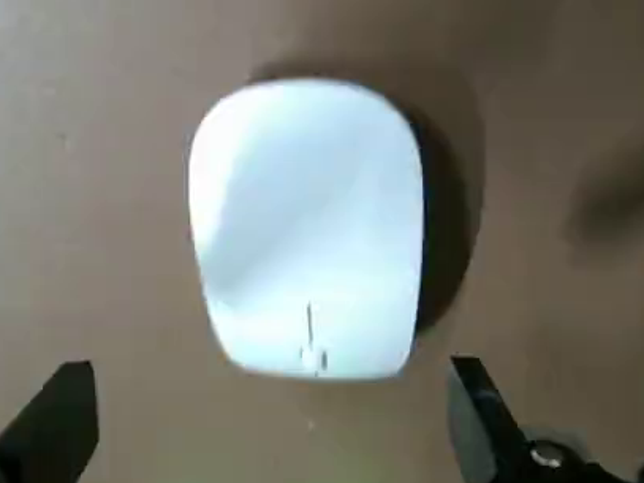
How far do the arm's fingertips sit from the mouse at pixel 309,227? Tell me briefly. The mouse at pixel 309,227 is located 3.7 centimetres from the end effector's fingertips.
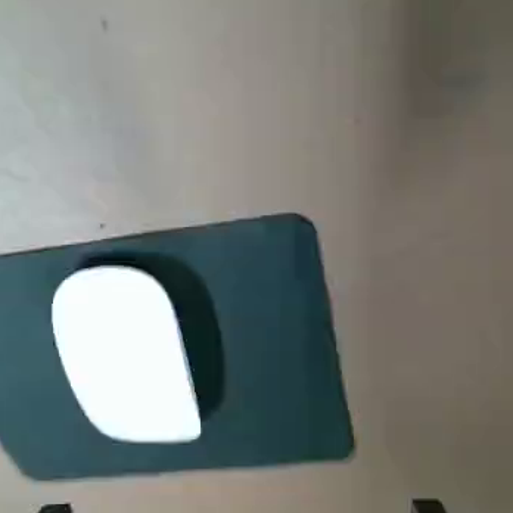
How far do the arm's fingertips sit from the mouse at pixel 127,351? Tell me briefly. The mouse at pixel 127,351 is located 13.0 centimetres from the end effector's fingertips.
